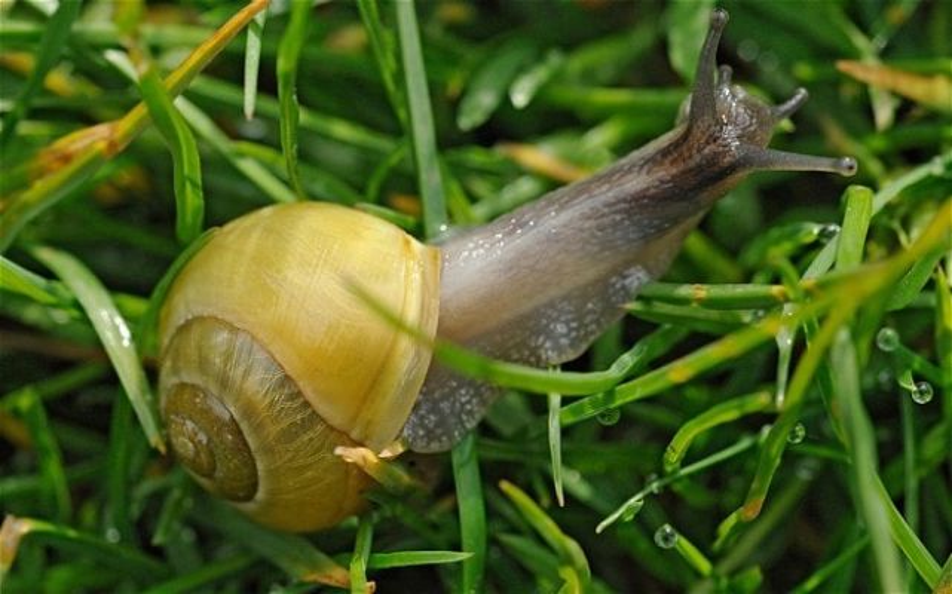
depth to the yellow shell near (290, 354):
5 inches
